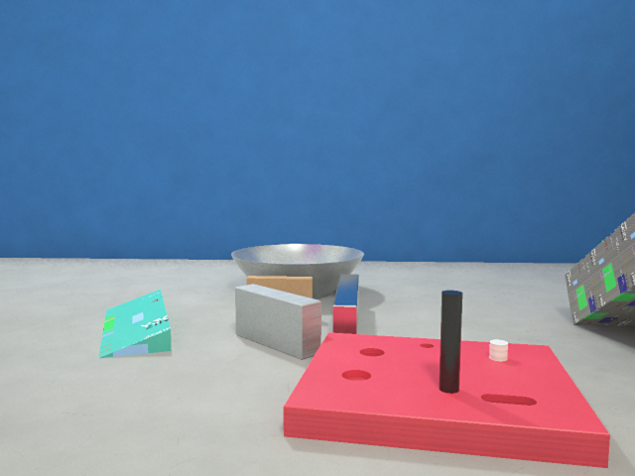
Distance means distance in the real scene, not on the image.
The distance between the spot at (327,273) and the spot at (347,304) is 132 mm.
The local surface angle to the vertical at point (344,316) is 0°.
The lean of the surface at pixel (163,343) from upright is 0°.
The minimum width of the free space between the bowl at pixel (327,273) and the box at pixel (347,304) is 9 mm.
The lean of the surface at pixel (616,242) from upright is 0°.
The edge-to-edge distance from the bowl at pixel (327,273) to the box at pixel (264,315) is 76 mm.
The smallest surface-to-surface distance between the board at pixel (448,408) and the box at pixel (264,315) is 5 mm.
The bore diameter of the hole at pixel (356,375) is 17 mm.
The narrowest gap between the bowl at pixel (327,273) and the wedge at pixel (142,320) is 80 mm.
